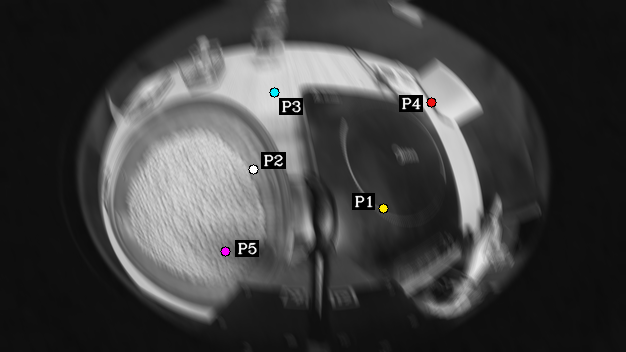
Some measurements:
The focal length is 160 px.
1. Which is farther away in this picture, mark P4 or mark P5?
mark P4
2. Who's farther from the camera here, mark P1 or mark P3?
mark P3
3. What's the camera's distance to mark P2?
16.0 cm
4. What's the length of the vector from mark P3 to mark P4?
43.3 cm
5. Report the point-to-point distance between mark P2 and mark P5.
11.2 cm
